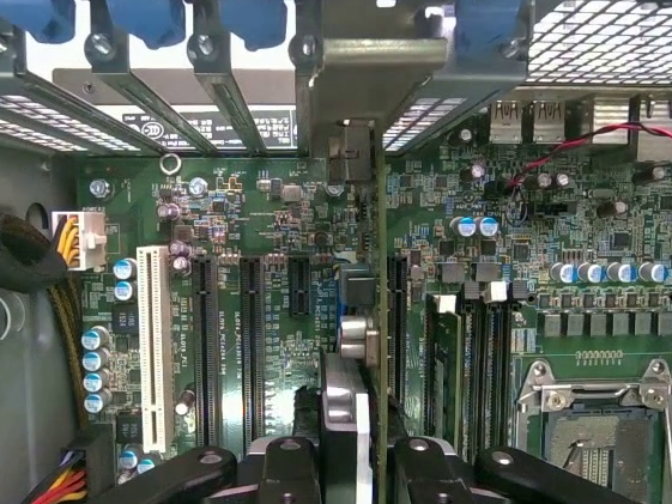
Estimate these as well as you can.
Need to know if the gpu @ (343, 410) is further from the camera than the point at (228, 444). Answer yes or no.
No.

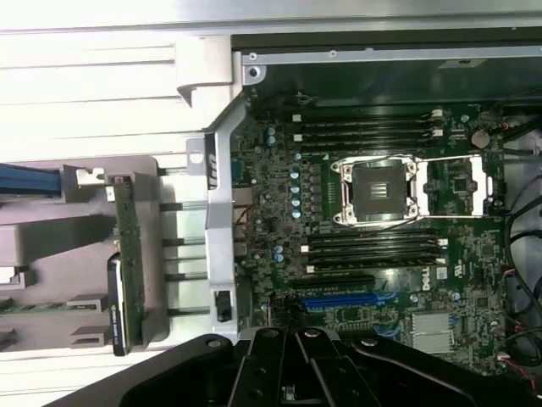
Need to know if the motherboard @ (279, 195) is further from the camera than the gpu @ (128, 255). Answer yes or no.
Yes.

